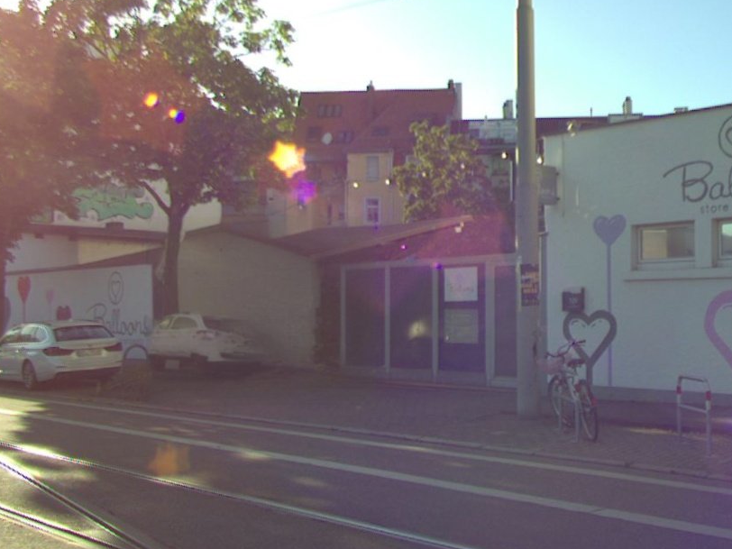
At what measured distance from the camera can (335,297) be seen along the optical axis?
1874 centimetres

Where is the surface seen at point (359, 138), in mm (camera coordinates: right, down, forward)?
(-304, -10800, 74561)

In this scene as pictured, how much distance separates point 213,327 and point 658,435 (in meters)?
13.7

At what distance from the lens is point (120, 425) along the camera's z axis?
1371cm

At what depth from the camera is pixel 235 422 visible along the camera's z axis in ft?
46.8

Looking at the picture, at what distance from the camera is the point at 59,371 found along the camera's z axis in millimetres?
20267

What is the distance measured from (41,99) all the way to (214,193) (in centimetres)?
452

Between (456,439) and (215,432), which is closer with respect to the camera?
(456,439)

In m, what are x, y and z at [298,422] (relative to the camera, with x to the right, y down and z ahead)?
(-0.97, 2.17, 13.81)

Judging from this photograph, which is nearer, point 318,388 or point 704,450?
point 704,450

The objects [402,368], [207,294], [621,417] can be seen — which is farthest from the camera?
[207,294]

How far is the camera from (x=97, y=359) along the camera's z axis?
2080 cm

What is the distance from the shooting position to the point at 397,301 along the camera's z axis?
17.7 metres

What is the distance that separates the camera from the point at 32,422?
46.1ft

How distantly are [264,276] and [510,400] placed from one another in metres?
7.74

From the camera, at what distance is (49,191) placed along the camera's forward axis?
25.0 metres

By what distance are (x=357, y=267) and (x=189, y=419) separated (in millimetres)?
5123

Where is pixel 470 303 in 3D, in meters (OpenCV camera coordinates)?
(1.91, 0.51, 16.14)

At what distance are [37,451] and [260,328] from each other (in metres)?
10.0

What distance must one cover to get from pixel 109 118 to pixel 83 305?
11849 mm

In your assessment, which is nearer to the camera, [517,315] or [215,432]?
[215,432]

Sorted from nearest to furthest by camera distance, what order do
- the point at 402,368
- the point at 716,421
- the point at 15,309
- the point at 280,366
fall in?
the point at 716,421, the point at 402,368, the point at 280,366, the point at 15,309

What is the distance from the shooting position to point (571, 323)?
46.1 ft
